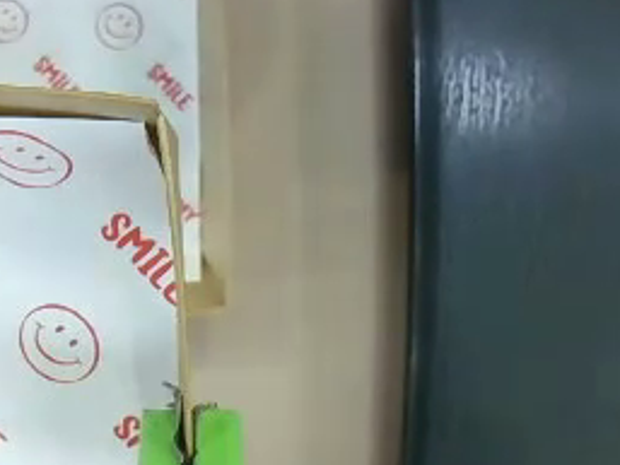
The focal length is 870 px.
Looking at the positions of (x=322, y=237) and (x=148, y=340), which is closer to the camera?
(x=148, y=340)

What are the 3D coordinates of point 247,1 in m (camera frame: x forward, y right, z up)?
(0.333, -0.023, 0.090)

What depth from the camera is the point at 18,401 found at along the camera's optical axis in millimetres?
172

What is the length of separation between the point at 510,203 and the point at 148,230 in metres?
0.234

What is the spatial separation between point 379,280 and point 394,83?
0.083 meters

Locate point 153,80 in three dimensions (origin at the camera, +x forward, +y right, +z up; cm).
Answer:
(33.4, -6.0, 6.0)

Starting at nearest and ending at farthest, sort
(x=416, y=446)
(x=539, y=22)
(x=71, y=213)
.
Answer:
(x=71, y=213), (x=539, y=22), (x=416, y=446)

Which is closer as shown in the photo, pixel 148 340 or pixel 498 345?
pixel 148 340

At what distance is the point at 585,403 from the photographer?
39.4 cm

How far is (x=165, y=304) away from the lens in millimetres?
165

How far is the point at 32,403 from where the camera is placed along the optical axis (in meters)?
0.172

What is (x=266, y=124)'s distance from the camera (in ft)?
1.136

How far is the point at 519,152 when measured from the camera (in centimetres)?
35.8

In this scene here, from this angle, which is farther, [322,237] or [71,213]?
[322,237]

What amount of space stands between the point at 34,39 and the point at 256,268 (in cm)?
12.9

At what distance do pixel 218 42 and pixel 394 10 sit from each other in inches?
2.82

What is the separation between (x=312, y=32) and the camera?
1.114 ft

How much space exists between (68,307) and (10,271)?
1.3 centimetres

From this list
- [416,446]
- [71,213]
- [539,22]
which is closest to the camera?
[71,213]

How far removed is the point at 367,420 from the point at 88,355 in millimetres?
238

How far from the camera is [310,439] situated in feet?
1.266

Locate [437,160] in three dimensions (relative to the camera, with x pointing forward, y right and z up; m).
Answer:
(0.351, 0.052, 0.029)

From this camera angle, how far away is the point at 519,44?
34.6 cm
